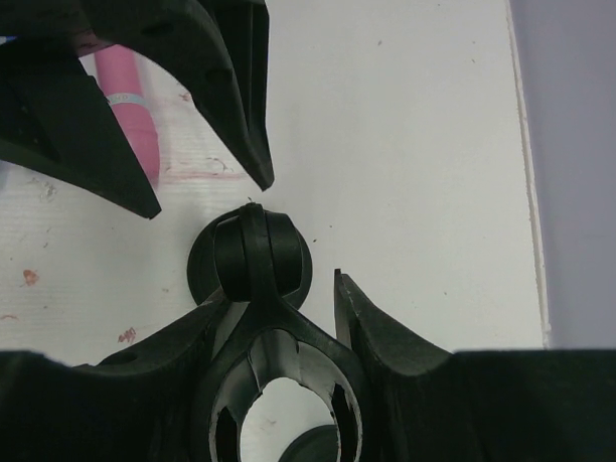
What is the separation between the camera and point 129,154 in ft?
0.636

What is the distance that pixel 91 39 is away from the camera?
14.7 centimetres

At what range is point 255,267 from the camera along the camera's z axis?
0.094 meters

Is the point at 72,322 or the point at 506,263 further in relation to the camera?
the point at 506,263

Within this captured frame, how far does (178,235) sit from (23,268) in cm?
12.6

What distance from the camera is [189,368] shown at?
0.247ft

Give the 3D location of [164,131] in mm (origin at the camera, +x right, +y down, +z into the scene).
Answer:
(-136, -94, 373)

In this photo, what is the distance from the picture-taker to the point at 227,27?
5.88 inches

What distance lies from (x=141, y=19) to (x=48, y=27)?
49mm

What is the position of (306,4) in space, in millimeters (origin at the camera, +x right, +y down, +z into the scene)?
(-2, -252, 437)

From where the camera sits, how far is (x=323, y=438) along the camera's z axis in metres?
0.373

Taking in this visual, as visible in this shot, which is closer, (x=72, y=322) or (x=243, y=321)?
(x=243, y=321)

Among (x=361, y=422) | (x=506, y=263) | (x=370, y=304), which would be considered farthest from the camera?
(x=506, y=263)

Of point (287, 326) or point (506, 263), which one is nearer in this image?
point (287, 326)

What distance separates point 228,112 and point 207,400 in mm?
98

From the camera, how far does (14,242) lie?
0.324 metres

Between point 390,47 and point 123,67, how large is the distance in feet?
0.971

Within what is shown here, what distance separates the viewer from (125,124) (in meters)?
0.323

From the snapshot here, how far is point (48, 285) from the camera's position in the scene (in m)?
0.328

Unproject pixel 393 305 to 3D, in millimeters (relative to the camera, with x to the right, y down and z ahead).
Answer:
(92, 80, 426)

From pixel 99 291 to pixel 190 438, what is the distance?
0.307 m

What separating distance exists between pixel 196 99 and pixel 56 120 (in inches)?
2.52

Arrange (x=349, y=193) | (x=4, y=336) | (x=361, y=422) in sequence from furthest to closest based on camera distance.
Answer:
(x=349, y=193) > (x=4, y=336) > (x=361, y=422)
